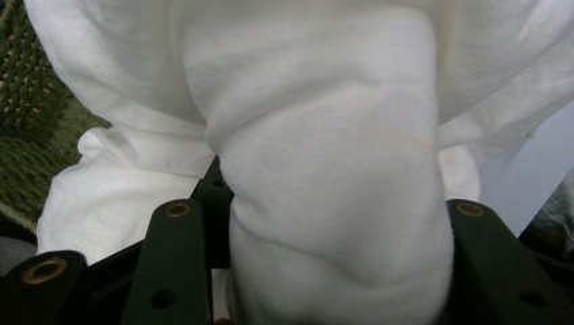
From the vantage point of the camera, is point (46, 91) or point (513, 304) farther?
point (46, 91)

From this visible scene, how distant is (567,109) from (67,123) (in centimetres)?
50.6

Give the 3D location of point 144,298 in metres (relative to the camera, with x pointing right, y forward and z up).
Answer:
(-0.024, 0.050, -0.024)

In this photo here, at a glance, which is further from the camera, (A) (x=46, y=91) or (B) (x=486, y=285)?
(A) (x=46, y=91)

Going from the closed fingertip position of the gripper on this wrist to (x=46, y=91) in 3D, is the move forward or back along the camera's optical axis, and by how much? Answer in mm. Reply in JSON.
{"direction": "forward", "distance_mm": 212}

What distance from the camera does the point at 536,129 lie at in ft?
0.89

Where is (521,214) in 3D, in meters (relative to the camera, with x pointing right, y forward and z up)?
(0.226, 0.277, -0.050)

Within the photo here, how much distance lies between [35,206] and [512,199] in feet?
1.36

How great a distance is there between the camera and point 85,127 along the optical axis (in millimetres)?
321

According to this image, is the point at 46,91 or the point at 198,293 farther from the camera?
the point at 46,91

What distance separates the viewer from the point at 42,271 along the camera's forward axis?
0.06 m

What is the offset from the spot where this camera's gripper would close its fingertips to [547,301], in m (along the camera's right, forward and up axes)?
(0.033, -0.063, -0.017)

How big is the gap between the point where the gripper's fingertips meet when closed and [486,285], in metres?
0.07

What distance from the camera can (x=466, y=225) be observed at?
0.226ft

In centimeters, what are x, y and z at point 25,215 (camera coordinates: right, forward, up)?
(-18.8, 21.0, -3.9)

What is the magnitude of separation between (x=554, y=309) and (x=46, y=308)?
0.278 ft

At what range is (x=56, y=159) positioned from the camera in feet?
1.03

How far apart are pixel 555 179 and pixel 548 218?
0.05 meters

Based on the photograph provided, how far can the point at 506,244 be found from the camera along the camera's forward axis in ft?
0.20

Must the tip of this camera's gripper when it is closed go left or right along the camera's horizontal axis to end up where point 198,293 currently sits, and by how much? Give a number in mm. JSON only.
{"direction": "left", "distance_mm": 26}

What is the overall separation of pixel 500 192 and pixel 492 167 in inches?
1.03

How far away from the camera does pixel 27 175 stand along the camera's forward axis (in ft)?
0.85

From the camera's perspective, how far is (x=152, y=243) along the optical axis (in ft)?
0.21

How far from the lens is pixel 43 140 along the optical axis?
32.7cm
